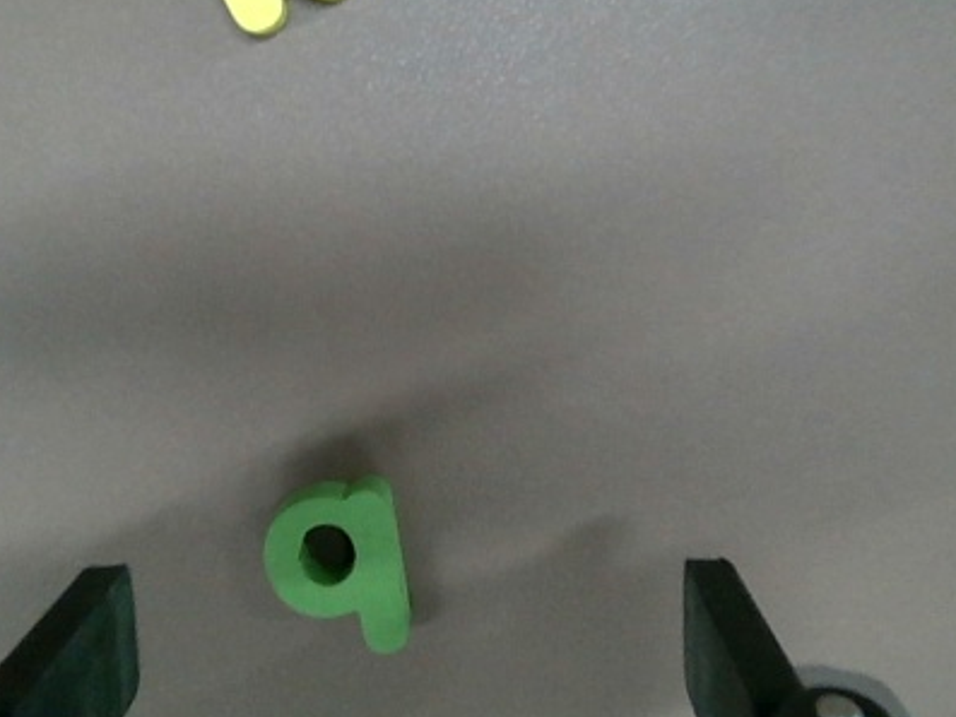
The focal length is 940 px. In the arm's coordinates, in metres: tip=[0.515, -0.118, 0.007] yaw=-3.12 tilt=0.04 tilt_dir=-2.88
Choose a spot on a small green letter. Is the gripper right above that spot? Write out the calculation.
Small green letter: pixel (319, 573)
Spot straight below the gripper: (411, 550)
Error right in the image ≈ -0.017 m
Error up in the image ≈ -0.005 m
Image right, in the arm's axes = (cos(yaw), sin(yaw)) = (cos(-3.12), sin(-3.12)) = (-1.000, -0.022)
Image up, in the arm's axes = (-sin(yaw), cos(yaw)) = (0.022, -1.000)
Move = error right × image right + error up × image up = -0.017 × (-1.000, -0.022) + (-0.005) × (0.022, -1.000) = (0.017, 0.005) m
Goal = tip + move = (0.515, -0.118) + (0.017, 0.005) = (0.532, -0.113) m
Distance to move = √(0.017² + 0.005²) = 0.018 m
Lined up (within 0.02 m)? 0.018 < 0.02, so yes
